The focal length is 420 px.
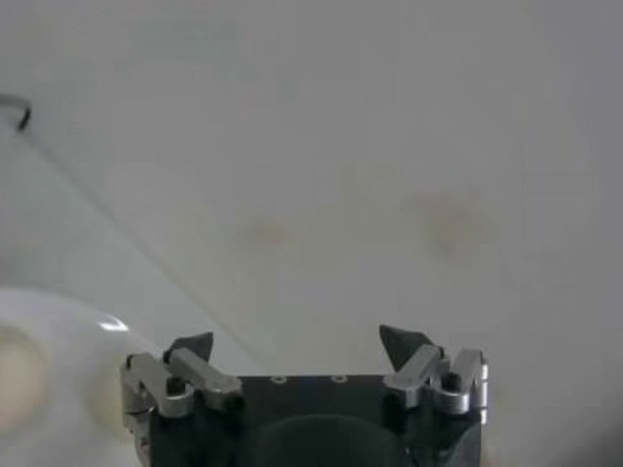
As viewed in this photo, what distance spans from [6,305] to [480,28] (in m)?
0.557

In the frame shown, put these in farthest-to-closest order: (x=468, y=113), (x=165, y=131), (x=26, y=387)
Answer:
(x=165, y=131)
(x=468, y=113)
(x=26, y=387)

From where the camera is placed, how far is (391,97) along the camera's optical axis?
518 mm

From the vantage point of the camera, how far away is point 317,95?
0.535 m

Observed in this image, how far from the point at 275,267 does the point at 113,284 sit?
0.214m

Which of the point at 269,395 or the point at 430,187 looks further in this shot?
the point at 430,187

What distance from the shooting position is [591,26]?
1.538ft

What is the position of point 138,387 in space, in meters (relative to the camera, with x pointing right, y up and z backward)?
(-0.065, -0.058, -0.154)

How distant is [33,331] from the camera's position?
355 millimetres

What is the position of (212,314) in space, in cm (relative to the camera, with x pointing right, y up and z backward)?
(-14.7, -12.0, -61.4)

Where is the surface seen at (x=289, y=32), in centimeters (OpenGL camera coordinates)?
(-2.8, 24.9, -52.2)

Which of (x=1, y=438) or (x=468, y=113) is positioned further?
(x=468, y=113)

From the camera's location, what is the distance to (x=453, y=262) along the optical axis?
55.1 centimetres

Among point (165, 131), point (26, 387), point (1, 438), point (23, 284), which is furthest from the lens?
point (165, 131)

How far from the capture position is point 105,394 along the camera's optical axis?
373mm

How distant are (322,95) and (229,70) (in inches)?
5.03

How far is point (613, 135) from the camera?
491 millimetres

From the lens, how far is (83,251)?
0.512 m

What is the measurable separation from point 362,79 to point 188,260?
344mm

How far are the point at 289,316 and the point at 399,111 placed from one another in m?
0.312

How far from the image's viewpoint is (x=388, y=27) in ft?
1.638

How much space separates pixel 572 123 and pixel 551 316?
235mm

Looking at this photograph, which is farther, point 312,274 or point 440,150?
point 312,274
